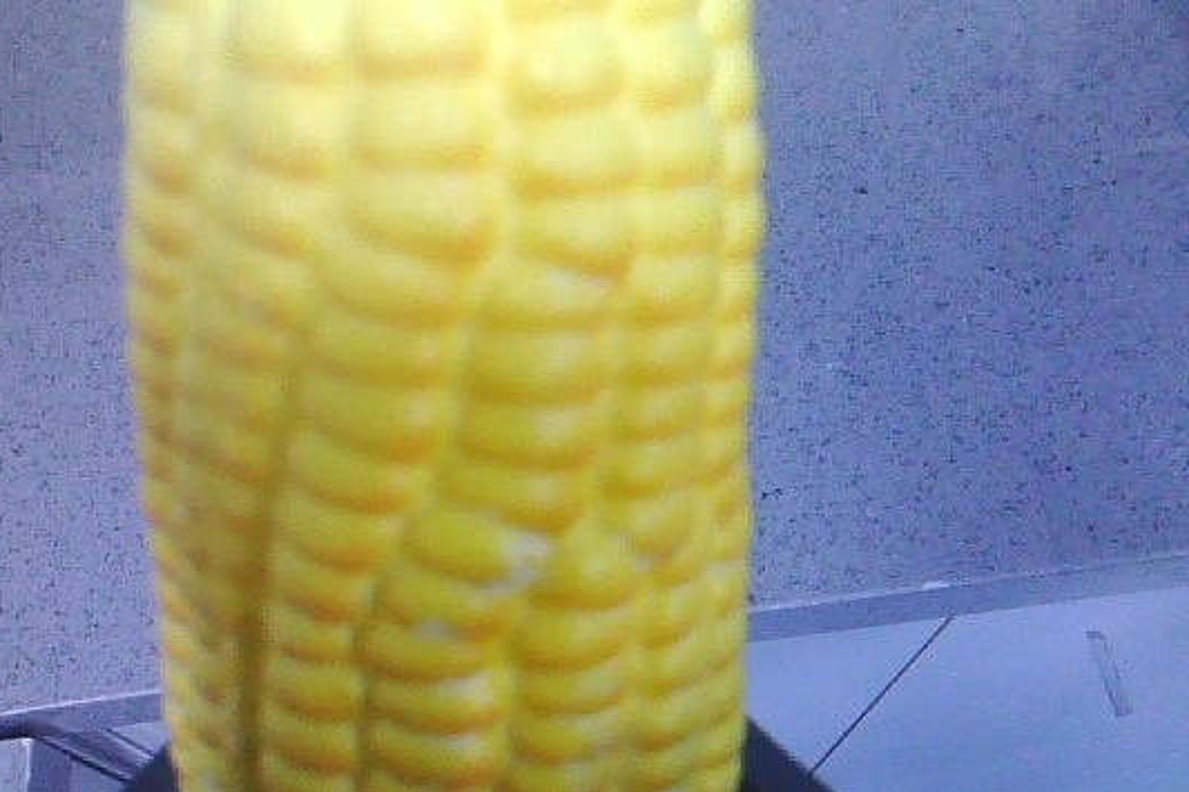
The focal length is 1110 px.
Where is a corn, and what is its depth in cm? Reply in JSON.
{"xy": [442, 239], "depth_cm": 7.2}
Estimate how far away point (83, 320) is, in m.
0.54
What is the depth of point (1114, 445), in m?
0.44
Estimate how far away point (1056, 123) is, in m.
0.51
